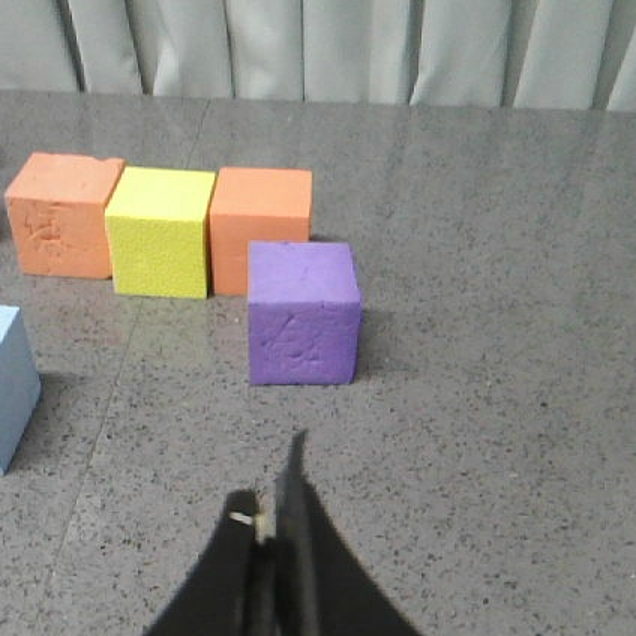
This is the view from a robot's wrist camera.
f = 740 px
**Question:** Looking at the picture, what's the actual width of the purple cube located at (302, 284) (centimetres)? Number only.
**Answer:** 5.7

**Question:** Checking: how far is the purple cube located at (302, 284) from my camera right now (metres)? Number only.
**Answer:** 0.387

